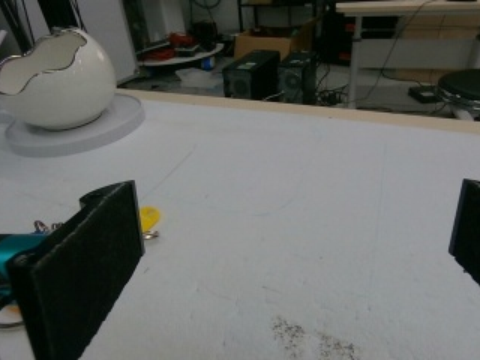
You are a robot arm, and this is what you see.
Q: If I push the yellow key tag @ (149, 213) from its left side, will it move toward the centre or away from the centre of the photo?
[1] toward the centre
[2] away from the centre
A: 1
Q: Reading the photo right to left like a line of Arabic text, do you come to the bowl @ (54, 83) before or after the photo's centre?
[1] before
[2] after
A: 2
